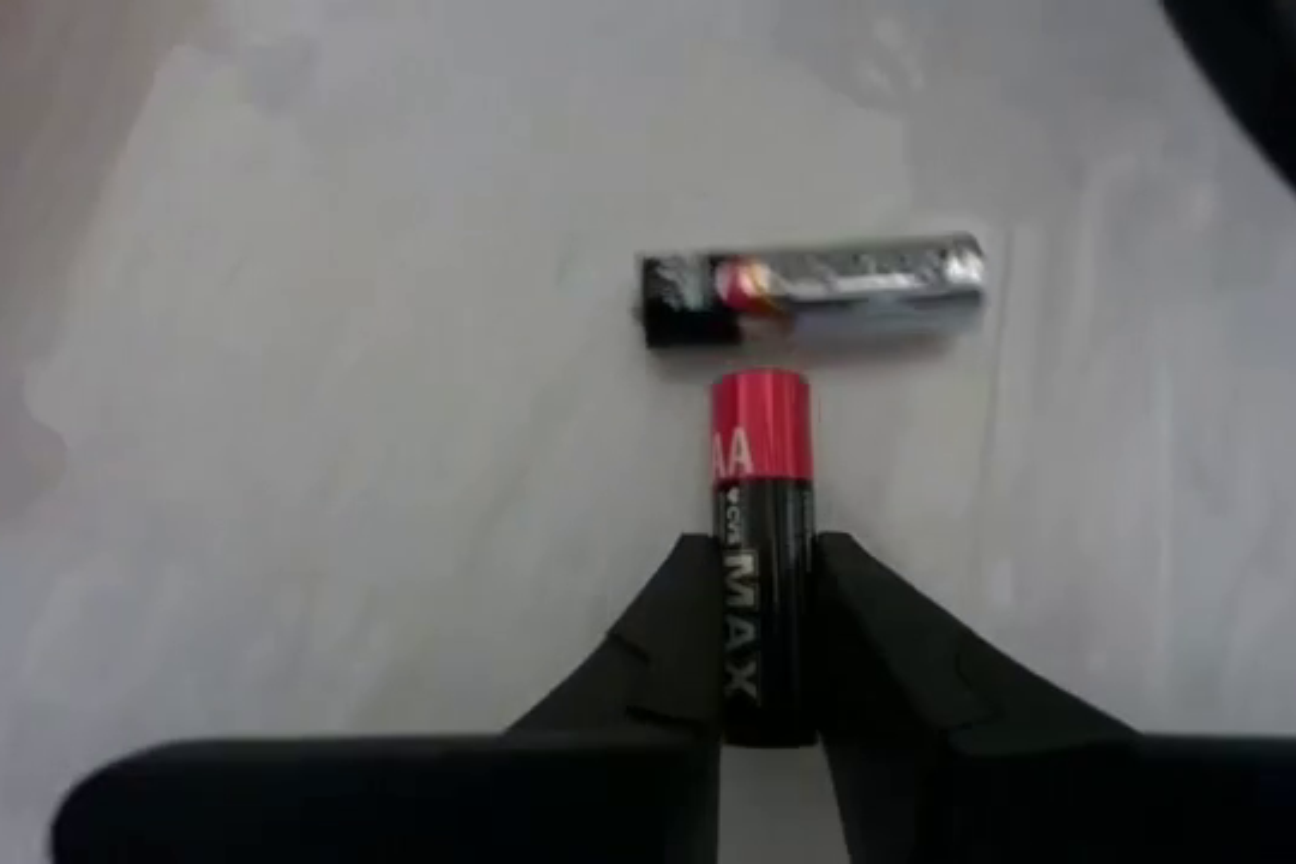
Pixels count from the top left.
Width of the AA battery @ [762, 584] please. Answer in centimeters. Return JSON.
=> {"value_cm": 1.2}
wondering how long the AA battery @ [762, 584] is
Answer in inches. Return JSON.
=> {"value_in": 1.8}
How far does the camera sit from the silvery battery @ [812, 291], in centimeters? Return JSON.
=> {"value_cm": 10.4}
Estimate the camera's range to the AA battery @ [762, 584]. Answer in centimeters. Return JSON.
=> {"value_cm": 9.5}
